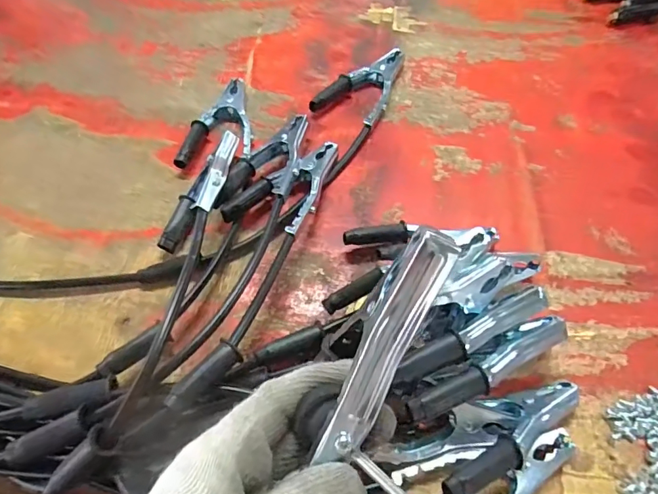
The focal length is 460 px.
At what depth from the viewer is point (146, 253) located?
46.9cm

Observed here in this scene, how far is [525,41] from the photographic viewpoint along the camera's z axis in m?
0.636

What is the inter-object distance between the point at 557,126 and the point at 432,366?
14.61 inches

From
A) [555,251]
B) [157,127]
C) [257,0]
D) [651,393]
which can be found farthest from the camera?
[257,0]

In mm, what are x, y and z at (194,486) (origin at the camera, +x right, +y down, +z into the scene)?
(-55, 98, 187)

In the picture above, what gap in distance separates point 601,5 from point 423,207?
0.463 meters

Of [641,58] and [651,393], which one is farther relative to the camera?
[641,58]

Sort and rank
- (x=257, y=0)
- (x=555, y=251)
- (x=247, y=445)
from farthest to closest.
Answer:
(x=257, y=0) > (x=555, y=251) > (x=247, y=445)

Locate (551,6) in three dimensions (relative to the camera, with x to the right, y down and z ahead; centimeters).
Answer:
(32.7, -35.3, 67.8)

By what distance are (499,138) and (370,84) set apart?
0.177m

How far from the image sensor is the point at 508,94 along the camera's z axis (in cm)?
58.1

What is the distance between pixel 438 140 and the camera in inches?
21.29

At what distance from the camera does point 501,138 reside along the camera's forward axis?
54.1 cm

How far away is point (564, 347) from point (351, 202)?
24.6 cm

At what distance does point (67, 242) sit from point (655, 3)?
825mm

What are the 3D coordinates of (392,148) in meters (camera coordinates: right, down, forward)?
(0.074, -0.115, 0.536)

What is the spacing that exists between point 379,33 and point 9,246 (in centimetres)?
53.8

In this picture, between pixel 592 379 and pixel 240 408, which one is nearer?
pixel 240 408

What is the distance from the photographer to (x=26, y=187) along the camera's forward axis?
0.504 m

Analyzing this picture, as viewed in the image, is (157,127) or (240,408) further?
(157,127)

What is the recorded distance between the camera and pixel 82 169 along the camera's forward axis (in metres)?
0.513

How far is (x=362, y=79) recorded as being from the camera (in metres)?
0.587

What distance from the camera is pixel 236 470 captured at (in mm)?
194
